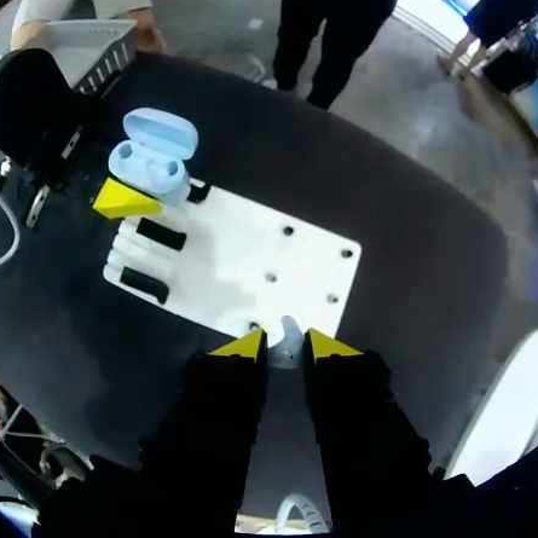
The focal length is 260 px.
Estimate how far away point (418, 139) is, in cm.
124.2
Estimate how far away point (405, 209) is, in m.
0.357
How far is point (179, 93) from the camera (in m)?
0.303
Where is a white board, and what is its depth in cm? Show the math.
Position in the image: (241, 272)
Edges: (209, 326), (257, 203)
Span in the image = √((257 - 209)² + (326 - 203)²) = 132 px
True span ≈ 15.6 cm
Depth = focal length · true span / span in the image = 260 · 15.6 / 132 = 30.7 cm
